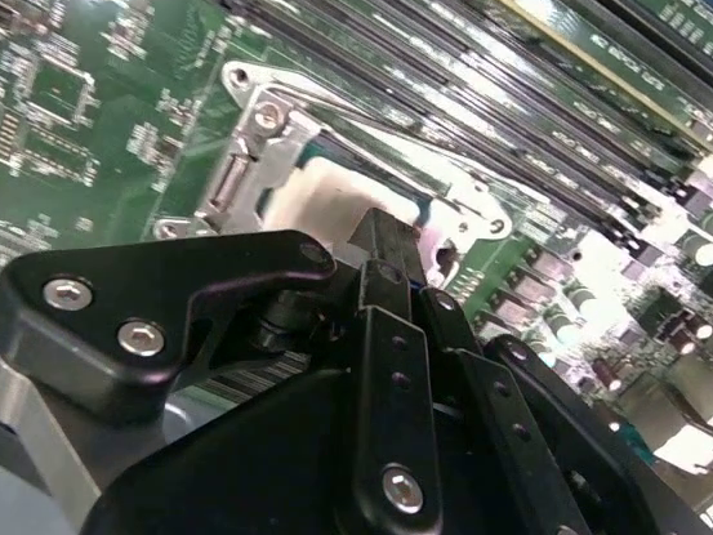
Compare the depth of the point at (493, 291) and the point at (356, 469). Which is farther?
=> The point at (493, 291)
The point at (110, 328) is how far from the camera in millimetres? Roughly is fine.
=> 71 mm
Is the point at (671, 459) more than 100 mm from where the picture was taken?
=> Yes
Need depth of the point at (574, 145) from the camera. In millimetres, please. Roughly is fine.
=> 160 mm
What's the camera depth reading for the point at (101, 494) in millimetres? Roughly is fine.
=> 61 mm
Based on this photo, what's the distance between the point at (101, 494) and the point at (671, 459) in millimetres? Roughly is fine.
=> 197 mm
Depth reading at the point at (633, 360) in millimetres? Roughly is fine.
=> 202 mm
